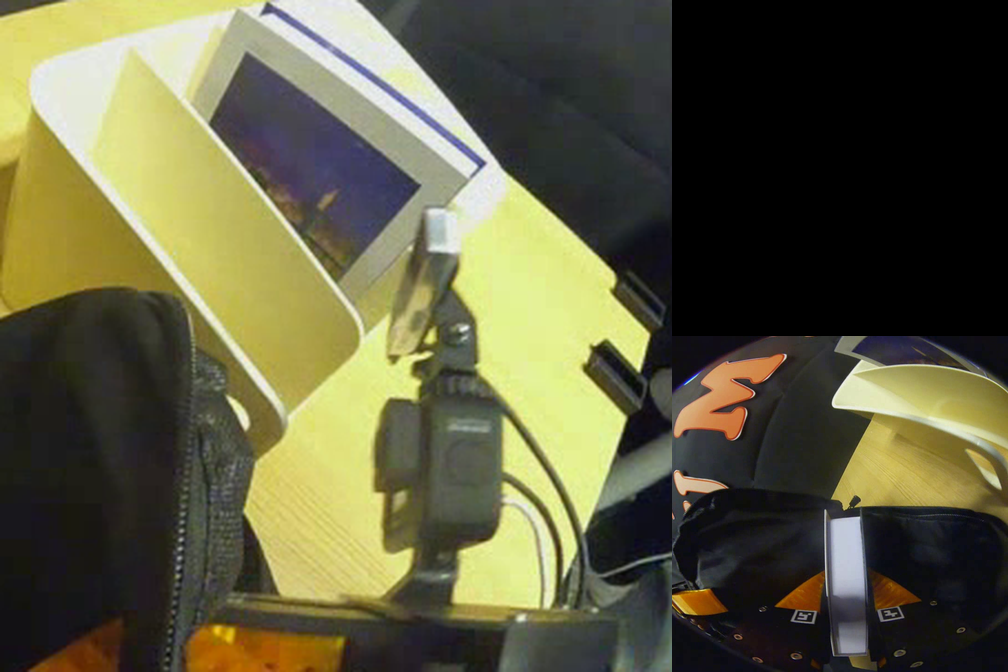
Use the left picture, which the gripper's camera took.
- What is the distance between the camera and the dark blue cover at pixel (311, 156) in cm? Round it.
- 42 centimetres
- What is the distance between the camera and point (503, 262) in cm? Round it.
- 82 centimetres
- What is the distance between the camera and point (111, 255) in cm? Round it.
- 35 centimetres
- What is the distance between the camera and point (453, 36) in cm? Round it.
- 119 centimetres
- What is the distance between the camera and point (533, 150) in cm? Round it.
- 131 centimetres
